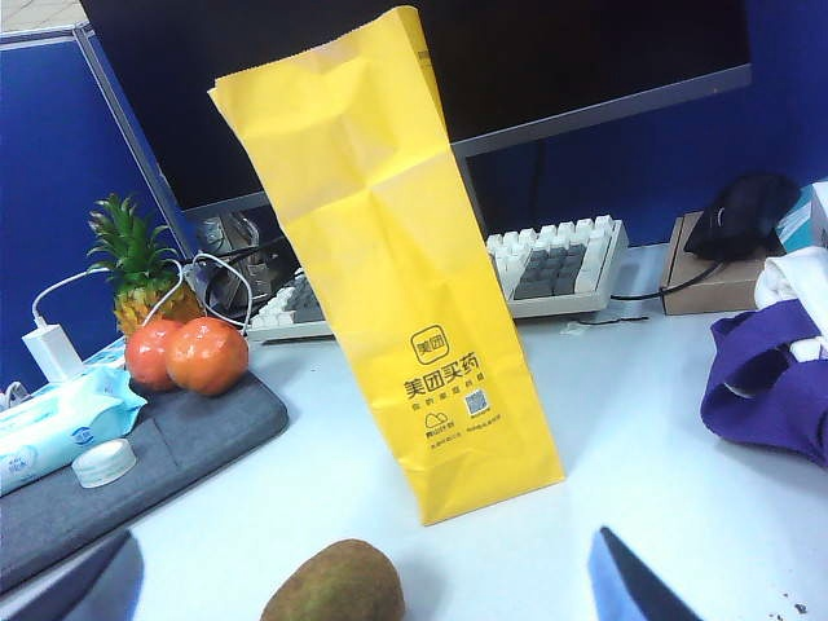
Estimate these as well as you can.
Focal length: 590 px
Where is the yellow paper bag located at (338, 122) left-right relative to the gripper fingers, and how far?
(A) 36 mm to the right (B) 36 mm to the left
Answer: (B)
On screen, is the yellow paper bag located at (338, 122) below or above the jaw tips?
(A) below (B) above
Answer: (B)
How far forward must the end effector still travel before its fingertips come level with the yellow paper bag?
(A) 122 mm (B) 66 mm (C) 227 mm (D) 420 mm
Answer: (C)
